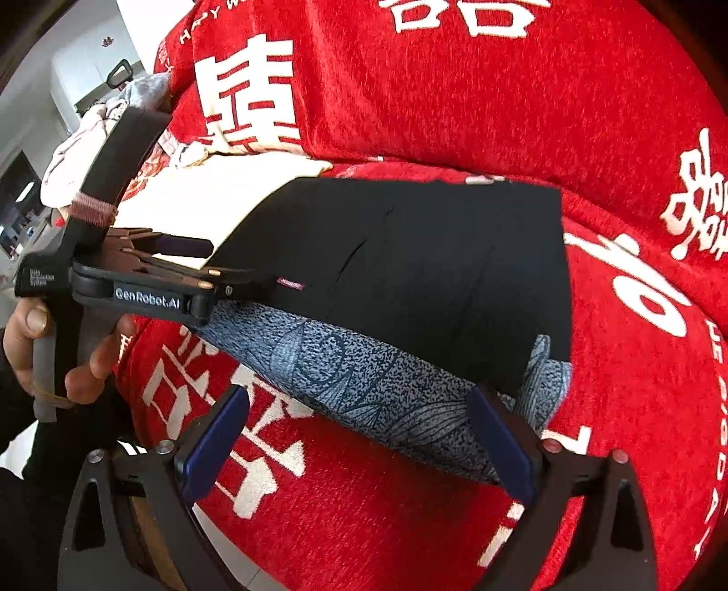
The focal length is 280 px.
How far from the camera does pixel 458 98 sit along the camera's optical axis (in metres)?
0.262

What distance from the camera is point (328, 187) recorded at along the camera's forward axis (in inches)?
9.38

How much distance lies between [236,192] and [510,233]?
0.460 m

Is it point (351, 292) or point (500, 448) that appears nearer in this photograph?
point (500, 448)

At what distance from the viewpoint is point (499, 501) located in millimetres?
120

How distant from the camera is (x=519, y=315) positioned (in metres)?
0.125

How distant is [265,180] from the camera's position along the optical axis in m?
0.447

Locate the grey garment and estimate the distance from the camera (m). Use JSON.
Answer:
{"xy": [364, 387], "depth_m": 0.126}

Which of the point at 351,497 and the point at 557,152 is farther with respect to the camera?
the point at 557,152

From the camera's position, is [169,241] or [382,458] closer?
[382,458]

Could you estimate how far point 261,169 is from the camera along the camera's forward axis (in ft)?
1.570

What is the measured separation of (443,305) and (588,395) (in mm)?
135

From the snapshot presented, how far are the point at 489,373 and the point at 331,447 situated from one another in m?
0.109

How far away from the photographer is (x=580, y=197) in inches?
9.95

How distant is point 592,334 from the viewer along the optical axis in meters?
0.167

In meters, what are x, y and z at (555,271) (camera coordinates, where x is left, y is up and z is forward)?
(-0.116, 0.022, 0.133)

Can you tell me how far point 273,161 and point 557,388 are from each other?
0.578 m

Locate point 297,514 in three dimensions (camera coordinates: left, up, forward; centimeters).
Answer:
(3.8, -13.2, 14.2)

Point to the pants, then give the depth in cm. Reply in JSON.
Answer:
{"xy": [432, 268], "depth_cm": 15.1}
